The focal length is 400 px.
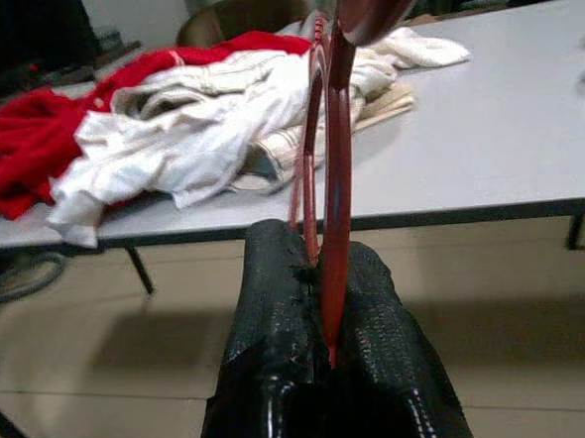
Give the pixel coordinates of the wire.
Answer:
(334, 182)

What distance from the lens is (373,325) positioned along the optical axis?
0.061 m

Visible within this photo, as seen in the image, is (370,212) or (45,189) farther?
(45,189)

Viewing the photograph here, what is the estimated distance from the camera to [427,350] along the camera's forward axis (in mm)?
60

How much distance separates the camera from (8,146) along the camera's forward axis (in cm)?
42.2

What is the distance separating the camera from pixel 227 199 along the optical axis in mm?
376

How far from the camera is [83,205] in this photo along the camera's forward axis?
350 mm

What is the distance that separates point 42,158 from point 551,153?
497 millimetres

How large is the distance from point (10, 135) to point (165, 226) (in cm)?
23.2

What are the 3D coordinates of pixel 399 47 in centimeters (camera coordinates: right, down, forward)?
(16.1, -25.9, 60.4)

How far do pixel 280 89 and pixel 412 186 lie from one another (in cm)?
15.6

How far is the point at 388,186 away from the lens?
34.6cm

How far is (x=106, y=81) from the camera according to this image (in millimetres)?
499

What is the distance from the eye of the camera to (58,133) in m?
0.447

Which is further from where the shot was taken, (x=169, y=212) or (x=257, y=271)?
(x=169, y=212)

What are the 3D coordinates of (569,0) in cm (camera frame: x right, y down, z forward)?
(53.9, -42.6, 78.7)

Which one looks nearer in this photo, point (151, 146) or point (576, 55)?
point (151, 146)

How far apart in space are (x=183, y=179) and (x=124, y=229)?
0.233ft
